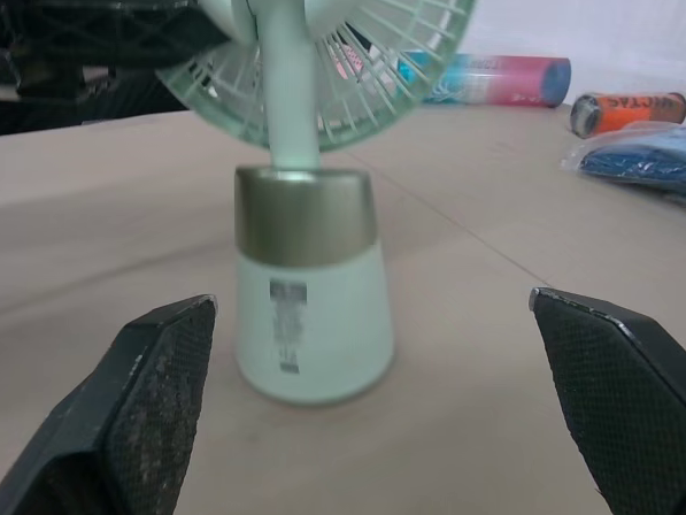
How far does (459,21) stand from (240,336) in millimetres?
168

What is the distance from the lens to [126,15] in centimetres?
15.0

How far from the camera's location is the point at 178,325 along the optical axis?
7.7 cm

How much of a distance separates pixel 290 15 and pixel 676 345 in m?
0.140

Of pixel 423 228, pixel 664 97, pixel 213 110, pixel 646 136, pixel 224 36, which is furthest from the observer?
pixel 664 97

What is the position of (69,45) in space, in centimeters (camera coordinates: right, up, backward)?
(-9.9, 7.6, -16.0)

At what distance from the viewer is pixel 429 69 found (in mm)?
188

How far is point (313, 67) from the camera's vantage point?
164mm

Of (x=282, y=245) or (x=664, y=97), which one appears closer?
(x=282, y=245)

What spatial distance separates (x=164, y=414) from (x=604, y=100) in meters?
0.613

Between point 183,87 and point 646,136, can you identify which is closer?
point 183,87

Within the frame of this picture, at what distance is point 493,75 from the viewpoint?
0.625 metres

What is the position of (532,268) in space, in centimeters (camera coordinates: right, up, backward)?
(13.3, -0.8, -31.6)

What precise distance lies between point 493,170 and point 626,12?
0.451 metres

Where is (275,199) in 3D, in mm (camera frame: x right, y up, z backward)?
(-27, 23, -177)

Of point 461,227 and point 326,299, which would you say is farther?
point 461,227

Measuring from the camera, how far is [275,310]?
0.195m

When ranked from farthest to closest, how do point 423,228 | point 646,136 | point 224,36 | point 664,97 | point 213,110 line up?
point 664,97, point 646,136, point 423,228, point 213,110, point 224,36

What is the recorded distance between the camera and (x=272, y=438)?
19.8 centimetres

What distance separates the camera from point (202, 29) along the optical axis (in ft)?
0.499

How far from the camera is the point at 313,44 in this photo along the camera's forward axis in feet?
0.525

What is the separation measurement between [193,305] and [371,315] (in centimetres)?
13.0

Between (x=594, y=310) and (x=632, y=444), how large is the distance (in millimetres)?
22
